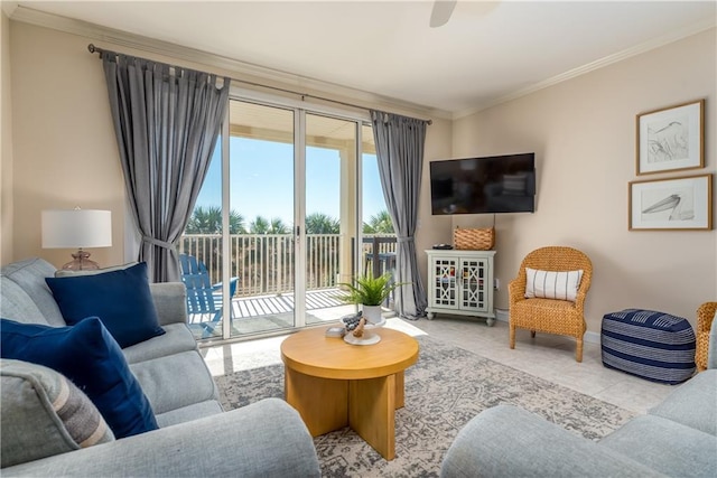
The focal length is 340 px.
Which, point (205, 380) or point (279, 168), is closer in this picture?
point (205, 380)

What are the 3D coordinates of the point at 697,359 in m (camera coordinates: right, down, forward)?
(2.07, 0.74, 2.08)

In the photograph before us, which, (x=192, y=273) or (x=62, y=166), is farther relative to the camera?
(x=192, y=273)

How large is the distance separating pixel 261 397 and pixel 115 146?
2294 millimetres

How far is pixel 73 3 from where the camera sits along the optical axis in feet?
7.68

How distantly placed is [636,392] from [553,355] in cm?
69

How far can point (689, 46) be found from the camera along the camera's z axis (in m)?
2.63

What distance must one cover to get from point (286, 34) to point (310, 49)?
0.94ft

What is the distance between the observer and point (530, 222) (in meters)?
3.76

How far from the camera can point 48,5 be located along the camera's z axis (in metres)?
2.35

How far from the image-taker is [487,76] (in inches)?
137

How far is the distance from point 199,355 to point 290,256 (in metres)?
1.96

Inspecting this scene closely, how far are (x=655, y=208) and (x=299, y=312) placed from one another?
3.34m

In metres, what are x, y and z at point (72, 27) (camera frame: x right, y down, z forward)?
(-2.15, -1.59, 2.56)

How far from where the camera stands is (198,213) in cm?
312

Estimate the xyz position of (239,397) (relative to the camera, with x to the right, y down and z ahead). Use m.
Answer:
(-0.74, 0.99, 2.13)

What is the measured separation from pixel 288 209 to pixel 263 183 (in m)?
0.37

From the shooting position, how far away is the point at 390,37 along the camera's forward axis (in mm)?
2754

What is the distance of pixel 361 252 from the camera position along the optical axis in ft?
13.3

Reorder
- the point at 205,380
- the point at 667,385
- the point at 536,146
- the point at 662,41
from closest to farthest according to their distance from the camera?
the point at 205,380, the point at 667,385, the point at 662,41, the point at 536,146

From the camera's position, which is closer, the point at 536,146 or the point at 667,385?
the point at 667,385

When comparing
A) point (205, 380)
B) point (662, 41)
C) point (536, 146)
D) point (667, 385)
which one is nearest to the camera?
point (205, 380)

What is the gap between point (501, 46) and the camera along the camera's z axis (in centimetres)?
288
